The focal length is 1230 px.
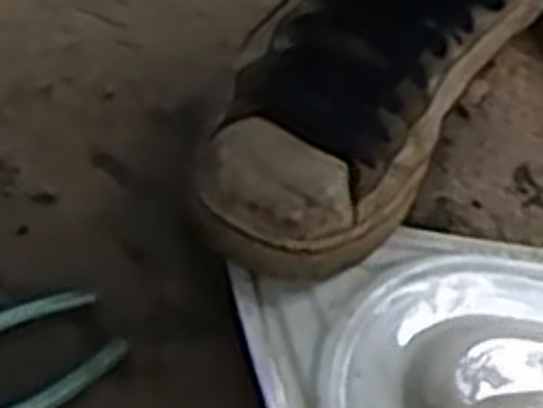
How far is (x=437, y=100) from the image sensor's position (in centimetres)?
59.3

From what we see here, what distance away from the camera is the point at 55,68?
64.1 cm

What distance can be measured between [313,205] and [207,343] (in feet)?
0.27

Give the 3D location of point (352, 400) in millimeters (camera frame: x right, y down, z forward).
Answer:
(34, 83, 528)

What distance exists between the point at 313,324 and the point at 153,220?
0.323 feet

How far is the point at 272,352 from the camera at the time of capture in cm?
54.2

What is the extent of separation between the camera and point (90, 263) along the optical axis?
1.881 ft

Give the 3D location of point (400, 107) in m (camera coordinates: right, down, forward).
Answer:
(0.059, -0.045, 0.579)

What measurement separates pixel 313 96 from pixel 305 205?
2.50 inches

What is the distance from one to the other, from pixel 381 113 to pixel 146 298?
13.7 centimetres

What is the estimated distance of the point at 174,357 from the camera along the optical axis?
555mm

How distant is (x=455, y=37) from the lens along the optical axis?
1.906 feet

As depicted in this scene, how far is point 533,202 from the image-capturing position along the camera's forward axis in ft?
2.07

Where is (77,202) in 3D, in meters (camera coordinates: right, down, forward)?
(-0.094, -0.001, 0.593)

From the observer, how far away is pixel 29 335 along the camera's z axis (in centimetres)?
53.8

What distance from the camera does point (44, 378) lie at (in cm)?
53.4

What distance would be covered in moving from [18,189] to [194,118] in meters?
0.10

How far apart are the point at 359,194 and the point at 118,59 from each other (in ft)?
0.55

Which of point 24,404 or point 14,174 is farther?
point 14,174
